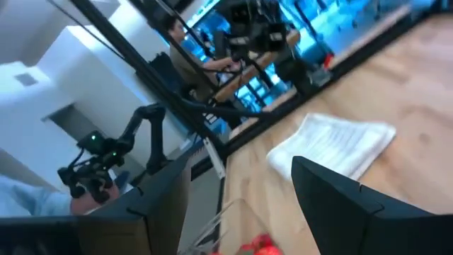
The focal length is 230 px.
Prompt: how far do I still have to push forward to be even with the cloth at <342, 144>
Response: 12.2 inches

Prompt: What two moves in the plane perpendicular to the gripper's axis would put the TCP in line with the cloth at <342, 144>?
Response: 8.4 inches right, then 5.2 inches down

